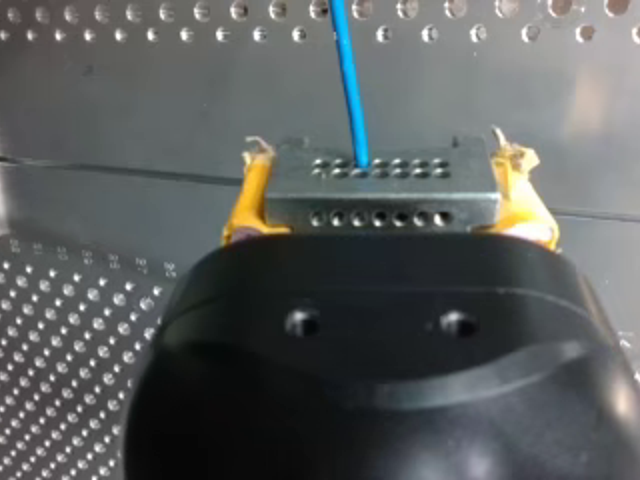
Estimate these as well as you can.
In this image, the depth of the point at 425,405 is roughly 0.066 metres.
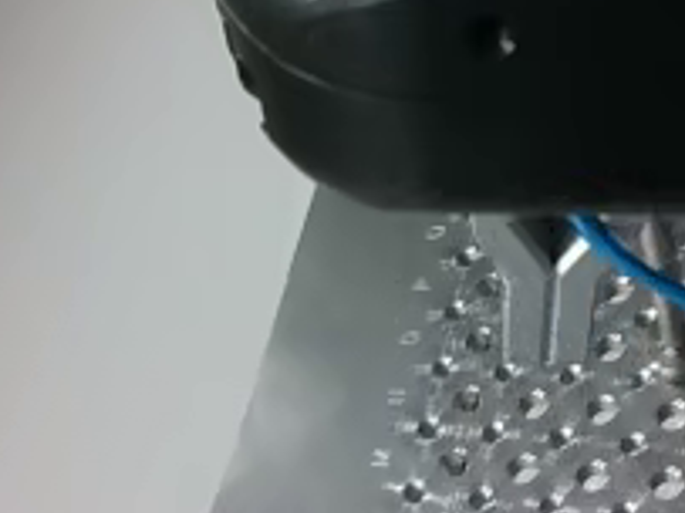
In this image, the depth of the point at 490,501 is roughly 0.281 metres.
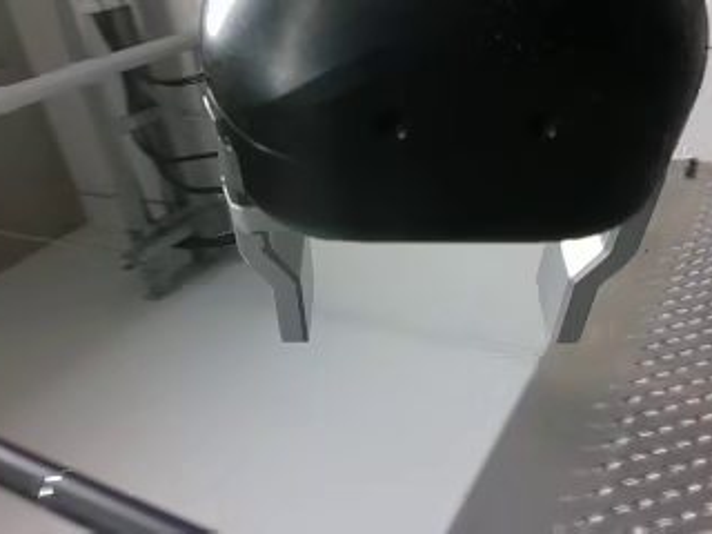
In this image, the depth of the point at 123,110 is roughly 1.953 metres.
